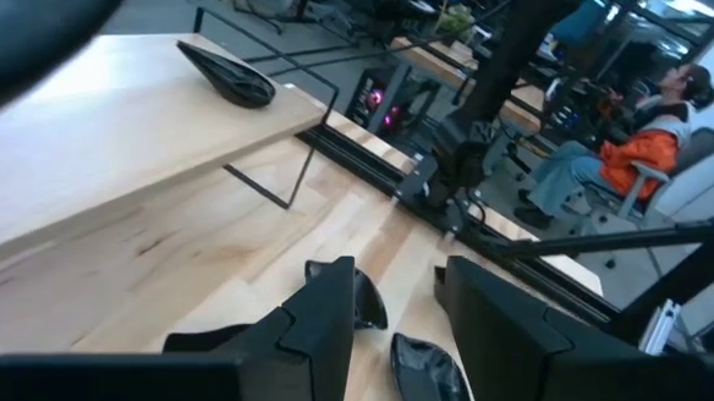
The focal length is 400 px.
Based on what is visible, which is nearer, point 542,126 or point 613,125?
point 542,126

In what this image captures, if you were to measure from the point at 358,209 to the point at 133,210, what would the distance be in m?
0.30

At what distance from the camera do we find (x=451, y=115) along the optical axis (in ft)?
1.95

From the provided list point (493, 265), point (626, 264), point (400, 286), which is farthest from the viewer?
point (626, 264)

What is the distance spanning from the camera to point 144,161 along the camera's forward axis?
27.4 centimetres

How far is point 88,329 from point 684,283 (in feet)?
2.35

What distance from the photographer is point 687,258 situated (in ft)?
1.76

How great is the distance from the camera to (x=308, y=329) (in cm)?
6.5

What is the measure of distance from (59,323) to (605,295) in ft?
2.60

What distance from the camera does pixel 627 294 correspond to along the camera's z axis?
2.46 m

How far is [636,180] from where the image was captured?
210.1 centimetres

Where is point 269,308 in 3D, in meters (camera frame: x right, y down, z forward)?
(-0.089, 0.110, 0.404)

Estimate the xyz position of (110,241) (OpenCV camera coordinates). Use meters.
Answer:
(-0.240, 0.040, 0.389)

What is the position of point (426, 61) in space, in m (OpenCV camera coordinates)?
(0.329, -0.657, 1.878)

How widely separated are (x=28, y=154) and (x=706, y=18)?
14.449 ft

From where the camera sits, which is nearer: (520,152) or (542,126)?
(542,126)

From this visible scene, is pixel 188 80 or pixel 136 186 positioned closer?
pixel 136 186

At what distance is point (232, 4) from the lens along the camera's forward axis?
12.682 feet

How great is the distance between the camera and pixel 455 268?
9.8cm

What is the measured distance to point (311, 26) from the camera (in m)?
4.25

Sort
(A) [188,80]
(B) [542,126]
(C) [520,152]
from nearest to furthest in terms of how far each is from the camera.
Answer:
(A) [188,80] → (B) [542,126] → (C) [520,152]

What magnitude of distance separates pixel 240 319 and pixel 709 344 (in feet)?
10.26

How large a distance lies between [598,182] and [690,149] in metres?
0.55
